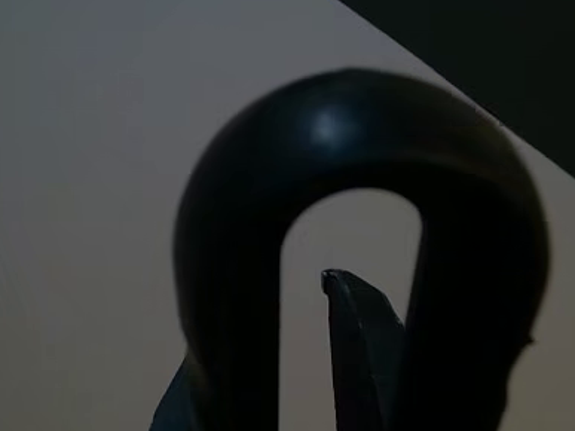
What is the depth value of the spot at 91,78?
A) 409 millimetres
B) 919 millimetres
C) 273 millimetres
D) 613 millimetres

A

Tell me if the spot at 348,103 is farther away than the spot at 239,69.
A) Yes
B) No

B

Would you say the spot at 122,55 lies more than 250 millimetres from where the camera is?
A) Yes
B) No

A

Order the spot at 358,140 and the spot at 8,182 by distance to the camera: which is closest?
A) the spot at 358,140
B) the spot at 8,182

A

